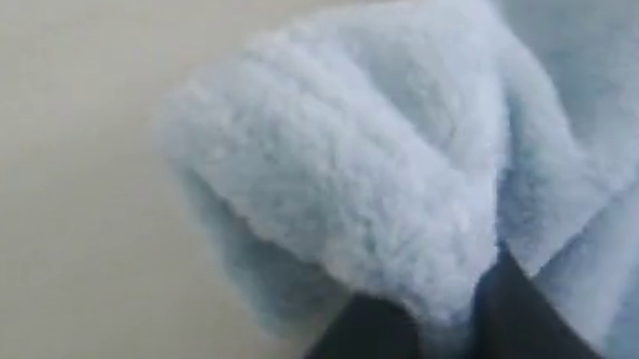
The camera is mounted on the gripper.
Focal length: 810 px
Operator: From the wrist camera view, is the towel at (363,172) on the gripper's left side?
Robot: Yep
